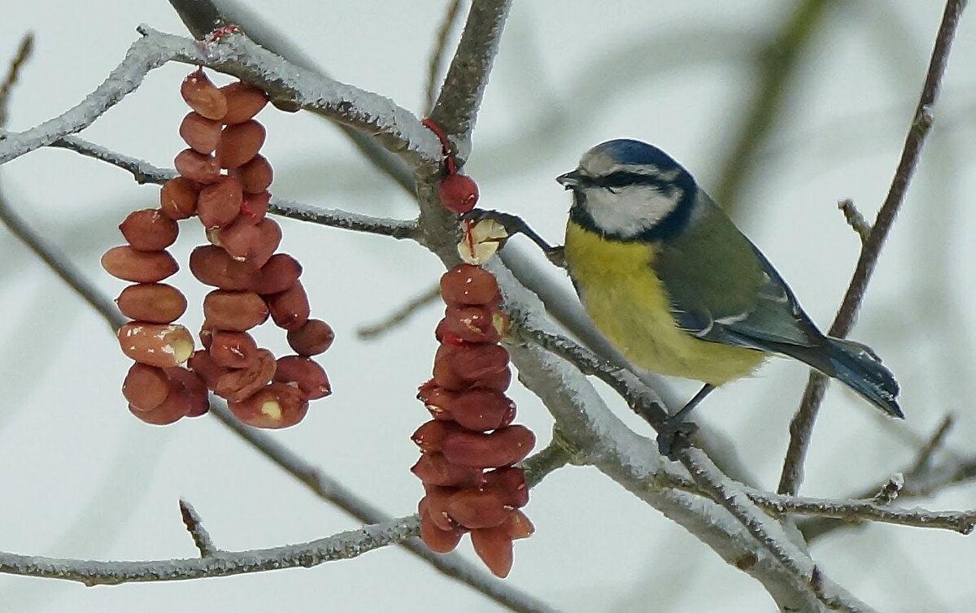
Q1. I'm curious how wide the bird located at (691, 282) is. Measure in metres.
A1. Somewhere near 0.045 m.

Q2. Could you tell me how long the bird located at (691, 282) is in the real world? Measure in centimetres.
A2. 11.0 cm end to end.

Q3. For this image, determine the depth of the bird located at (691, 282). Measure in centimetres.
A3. Depth: 43.0 cm.

